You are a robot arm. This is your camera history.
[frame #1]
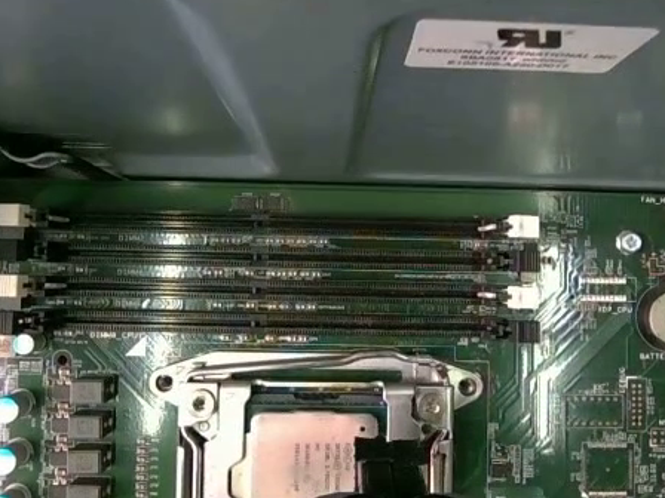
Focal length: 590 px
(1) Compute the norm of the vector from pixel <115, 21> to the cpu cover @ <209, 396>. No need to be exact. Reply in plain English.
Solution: Roughly 5 inches.
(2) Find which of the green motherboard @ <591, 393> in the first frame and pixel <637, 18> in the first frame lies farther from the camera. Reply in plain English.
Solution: The green motherboard @ <591, 393> in the first frame is further away.
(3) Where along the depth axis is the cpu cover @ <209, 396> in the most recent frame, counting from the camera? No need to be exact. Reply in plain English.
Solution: Depth: 7 inches.
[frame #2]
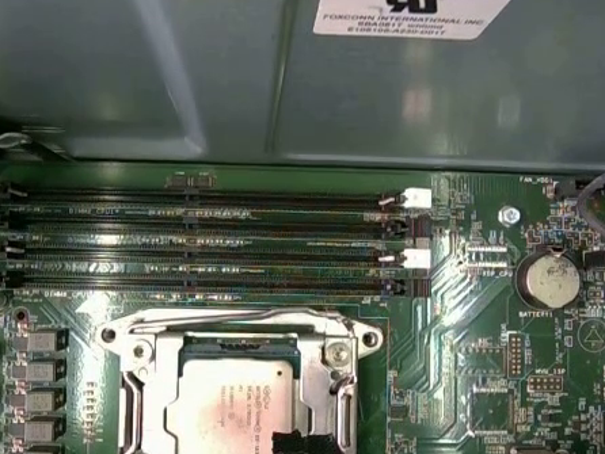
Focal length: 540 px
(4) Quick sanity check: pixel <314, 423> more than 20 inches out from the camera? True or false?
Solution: false
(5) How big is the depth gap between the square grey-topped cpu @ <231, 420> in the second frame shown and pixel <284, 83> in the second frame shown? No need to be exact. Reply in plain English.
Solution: The square grey-topped cpu @ <231, 420> in the second frame shown is farther by 2 inches.
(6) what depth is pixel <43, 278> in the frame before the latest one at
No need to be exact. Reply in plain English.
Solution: Approximately 7 inches.
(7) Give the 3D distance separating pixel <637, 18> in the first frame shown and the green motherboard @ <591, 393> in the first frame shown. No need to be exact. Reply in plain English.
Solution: 6 inches
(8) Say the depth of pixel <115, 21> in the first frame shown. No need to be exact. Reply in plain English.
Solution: Its depth is about 3 inches.
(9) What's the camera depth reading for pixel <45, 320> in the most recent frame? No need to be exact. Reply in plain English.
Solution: I'd estimate 7 inches.
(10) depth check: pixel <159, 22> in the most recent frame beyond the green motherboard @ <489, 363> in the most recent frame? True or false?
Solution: false
